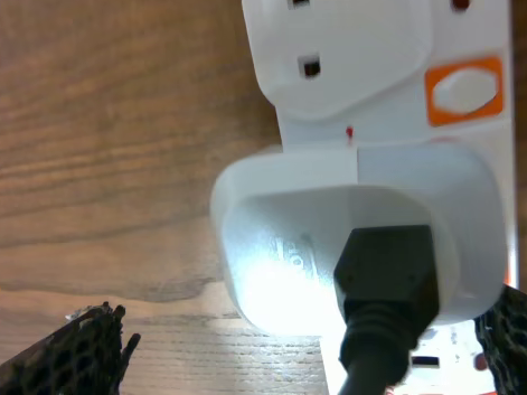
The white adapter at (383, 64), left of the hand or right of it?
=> right
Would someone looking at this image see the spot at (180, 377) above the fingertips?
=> no
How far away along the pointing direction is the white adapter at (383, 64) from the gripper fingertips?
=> approximately 29 millimeters
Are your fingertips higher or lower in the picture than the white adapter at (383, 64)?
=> lower
